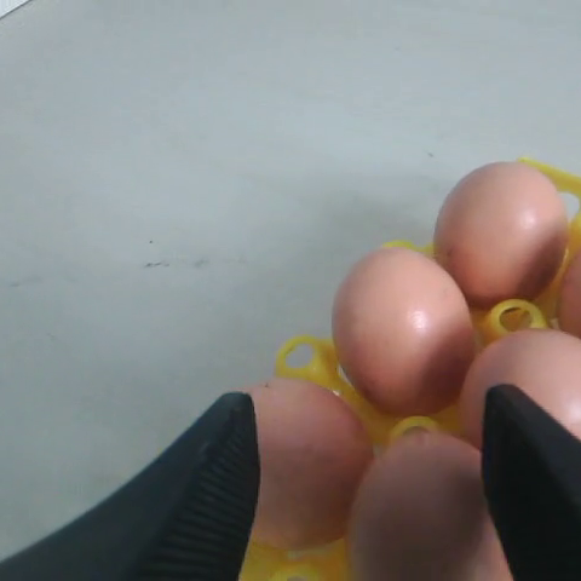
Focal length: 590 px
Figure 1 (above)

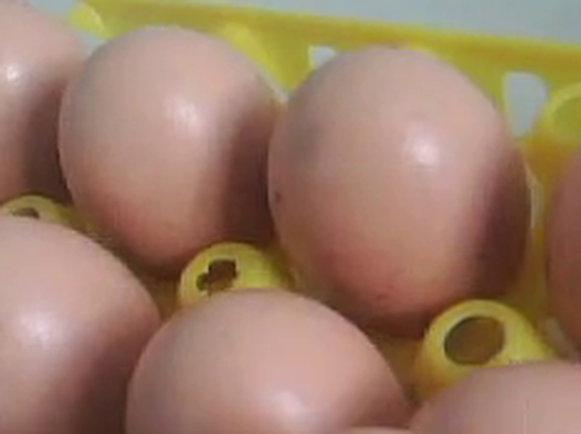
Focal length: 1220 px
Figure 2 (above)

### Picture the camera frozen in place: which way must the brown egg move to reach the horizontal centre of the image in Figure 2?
left

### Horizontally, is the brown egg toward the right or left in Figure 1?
right

